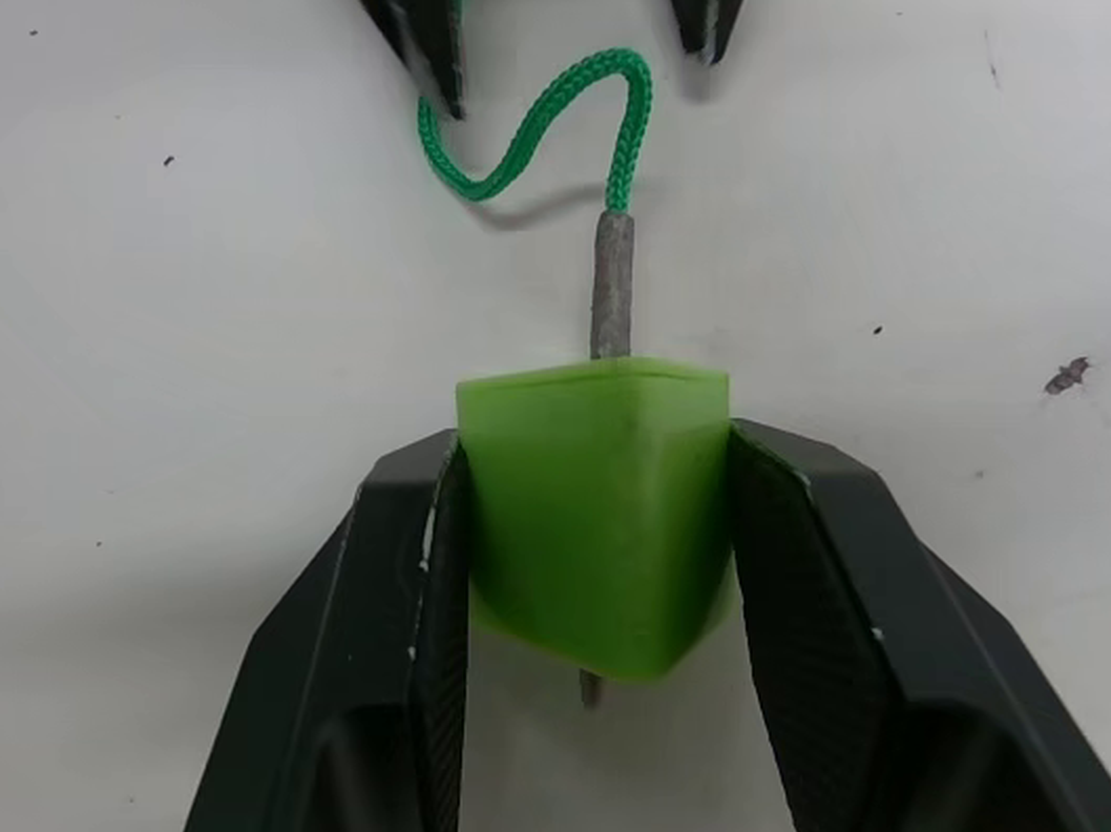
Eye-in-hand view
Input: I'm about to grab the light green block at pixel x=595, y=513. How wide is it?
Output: Approx. 2.8 centimeters.
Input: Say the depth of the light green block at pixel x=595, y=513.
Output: Approx. 8.2 centimeters.
